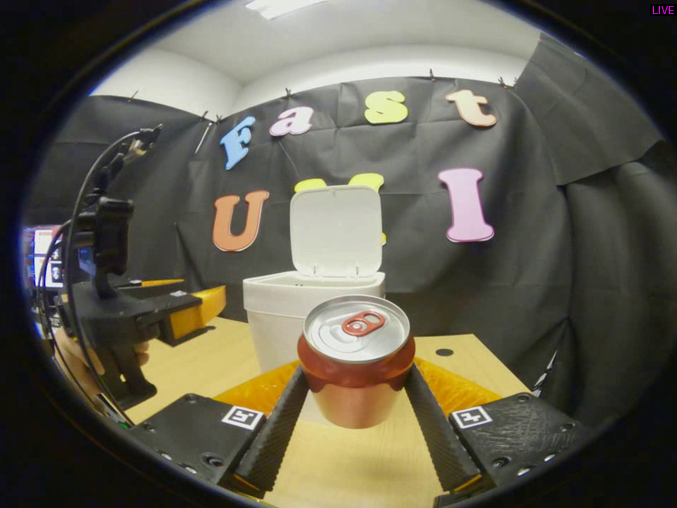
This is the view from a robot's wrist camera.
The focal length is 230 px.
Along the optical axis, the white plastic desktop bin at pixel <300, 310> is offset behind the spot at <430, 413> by 201 mm.
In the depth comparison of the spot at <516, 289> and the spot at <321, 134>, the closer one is the spot at <516, 289>.
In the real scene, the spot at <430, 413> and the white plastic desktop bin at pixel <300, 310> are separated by 219 mm, point to point.
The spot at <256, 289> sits 288 mm from the camera.
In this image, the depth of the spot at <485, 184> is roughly 624 mm.
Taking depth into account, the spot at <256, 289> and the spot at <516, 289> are 788 mm apart.
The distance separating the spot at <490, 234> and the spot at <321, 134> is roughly 824 mm.
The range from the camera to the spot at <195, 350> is 539 mm.
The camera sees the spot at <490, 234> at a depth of 602 mm.
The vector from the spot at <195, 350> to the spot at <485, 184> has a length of 1144 mm.
